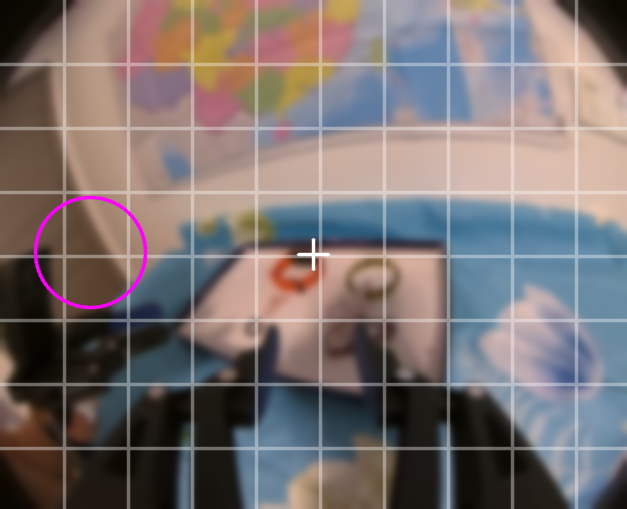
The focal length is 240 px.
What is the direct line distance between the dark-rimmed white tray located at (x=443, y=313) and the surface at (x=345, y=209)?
22 centimeters
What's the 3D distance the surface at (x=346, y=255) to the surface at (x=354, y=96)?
22 centimeters
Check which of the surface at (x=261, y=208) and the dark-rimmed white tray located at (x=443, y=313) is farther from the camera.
the surface at (x=261, y=208)
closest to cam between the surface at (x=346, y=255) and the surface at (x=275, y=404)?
the surface at (x=275, y=404)
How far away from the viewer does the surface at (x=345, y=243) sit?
30 centimeters
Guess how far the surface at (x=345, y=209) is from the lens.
36 centimeters
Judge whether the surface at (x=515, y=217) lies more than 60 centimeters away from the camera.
no
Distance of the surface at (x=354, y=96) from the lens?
26 centimeters
